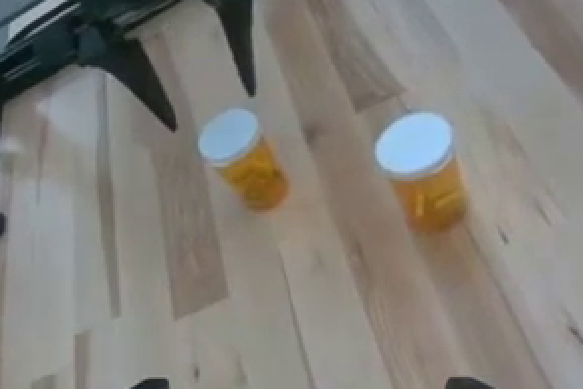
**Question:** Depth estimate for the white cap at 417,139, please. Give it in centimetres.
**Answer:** 37.1

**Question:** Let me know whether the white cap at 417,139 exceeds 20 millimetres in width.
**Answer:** yes

